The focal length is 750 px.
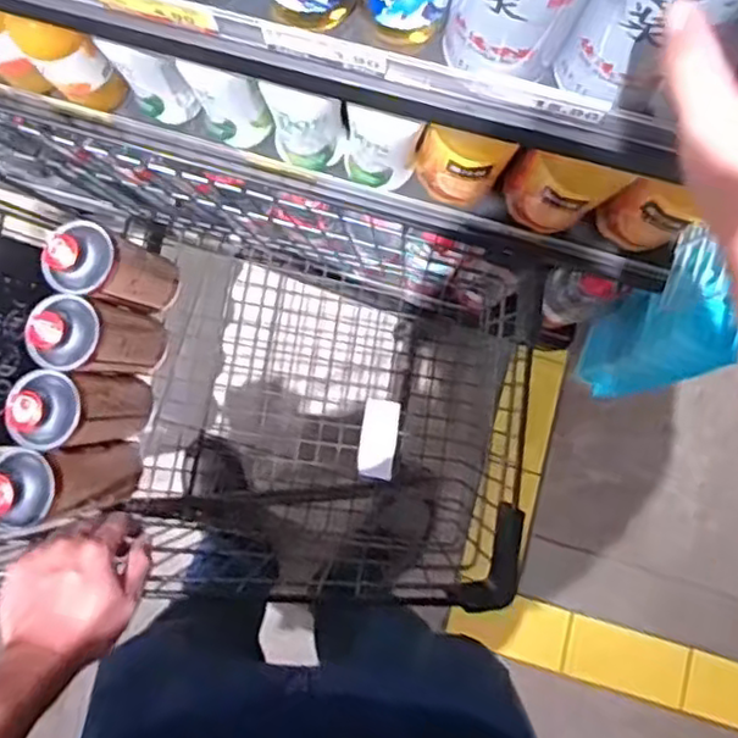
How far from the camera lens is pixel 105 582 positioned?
606 millimetres

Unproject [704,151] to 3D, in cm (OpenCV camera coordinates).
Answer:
(14.4, -9.6, 31.5)

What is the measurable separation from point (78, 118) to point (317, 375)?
0.683m

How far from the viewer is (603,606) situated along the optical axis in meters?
1.331

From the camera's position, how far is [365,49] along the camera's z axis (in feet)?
1.608

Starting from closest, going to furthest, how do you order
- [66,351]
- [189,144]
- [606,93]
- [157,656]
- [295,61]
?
[606,93] → [295,61] → [157,656] → [66,351] → [189,144]

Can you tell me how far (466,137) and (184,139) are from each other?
0.357 meters

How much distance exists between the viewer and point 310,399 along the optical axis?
140.2cm

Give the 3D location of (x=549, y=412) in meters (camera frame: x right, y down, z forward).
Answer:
(0.305, 0.056, 1.332)

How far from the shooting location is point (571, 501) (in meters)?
1.339

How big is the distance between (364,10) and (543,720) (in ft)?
3.617

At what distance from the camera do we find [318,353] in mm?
1401

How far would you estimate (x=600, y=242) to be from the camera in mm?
857

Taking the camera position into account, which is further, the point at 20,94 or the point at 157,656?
the point at 20,94

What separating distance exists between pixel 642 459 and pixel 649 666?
0.306m

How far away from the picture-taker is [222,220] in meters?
0.941

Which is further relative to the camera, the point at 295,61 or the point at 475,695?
the point at 475,695

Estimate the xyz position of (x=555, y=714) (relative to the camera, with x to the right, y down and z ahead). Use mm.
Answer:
(272, 485, 1253)

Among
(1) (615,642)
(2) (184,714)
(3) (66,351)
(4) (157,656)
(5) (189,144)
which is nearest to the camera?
(2) (184,714)

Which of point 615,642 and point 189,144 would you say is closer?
point 189,144

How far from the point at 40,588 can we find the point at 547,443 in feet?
3.023

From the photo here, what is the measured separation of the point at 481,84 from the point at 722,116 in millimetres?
215

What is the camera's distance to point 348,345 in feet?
4.607
